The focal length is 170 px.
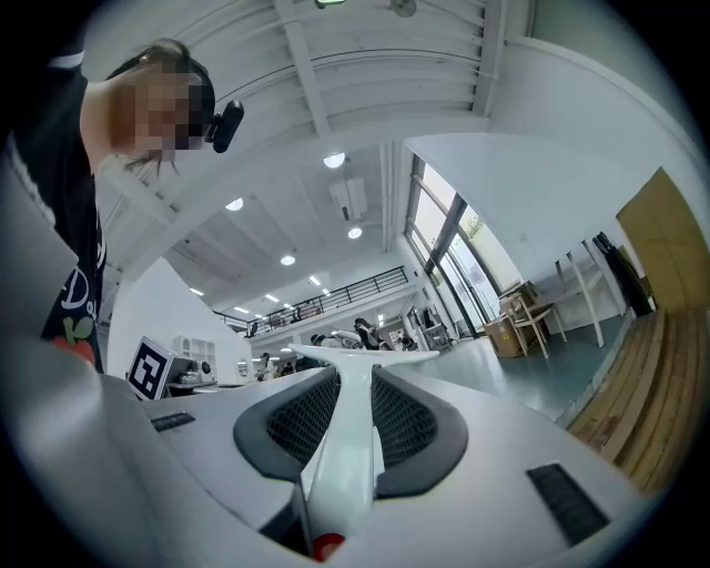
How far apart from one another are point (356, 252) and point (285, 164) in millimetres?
6259

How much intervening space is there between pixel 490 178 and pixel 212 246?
7.76 m

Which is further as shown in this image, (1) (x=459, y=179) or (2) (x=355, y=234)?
(2) (x=355, y=234)

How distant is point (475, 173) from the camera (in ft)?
5.98

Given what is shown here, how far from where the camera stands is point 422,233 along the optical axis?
4.99 metres

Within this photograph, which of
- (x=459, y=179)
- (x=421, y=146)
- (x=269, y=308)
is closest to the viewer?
(x=459, y=179)

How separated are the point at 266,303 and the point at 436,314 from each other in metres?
7.21

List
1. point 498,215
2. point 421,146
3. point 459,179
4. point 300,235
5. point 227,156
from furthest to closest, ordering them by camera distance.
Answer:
1. point 300,235
2. point 421,146
3. point 459,179
4. point 498,215
5. point 227,156

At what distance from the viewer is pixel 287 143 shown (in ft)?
3.87

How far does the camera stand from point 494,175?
60.81 inches

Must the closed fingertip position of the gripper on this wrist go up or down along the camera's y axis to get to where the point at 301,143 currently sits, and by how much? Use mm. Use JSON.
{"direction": "up", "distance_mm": 1251}

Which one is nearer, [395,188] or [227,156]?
[227,156]

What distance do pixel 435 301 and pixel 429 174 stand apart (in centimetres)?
370.8

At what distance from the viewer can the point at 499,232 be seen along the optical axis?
1857 millimetres

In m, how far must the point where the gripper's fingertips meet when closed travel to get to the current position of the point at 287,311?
7.75

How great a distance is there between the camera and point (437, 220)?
3.82m

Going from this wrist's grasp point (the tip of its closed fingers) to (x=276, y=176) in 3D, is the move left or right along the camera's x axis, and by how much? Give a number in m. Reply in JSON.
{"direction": "left", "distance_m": 0.709}

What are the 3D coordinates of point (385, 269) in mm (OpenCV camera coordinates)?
(1279, -560, 7064)

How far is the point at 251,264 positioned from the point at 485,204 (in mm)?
7755

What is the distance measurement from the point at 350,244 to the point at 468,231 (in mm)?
4961

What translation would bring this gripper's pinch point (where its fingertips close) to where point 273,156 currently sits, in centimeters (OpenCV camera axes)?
(-70.5, -113.9, 105.4)

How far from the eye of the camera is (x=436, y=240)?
4.03m

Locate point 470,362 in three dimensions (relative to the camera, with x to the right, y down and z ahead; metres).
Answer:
(1.796, 1.251, 2.153)

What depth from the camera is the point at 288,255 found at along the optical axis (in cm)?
620.4

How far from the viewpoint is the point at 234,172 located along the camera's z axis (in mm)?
1165

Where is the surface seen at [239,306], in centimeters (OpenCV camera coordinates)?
(-575.4, 122.0, 722.2)

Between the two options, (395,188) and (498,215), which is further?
(395,188)
